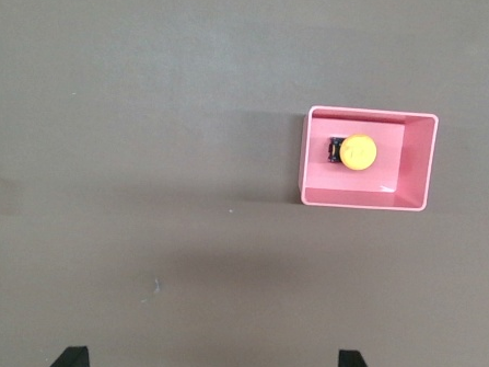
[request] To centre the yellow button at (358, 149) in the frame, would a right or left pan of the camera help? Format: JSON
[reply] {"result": "right"}
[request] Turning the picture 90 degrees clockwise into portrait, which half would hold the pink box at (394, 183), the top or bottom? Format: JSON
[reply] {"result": "bottom"}
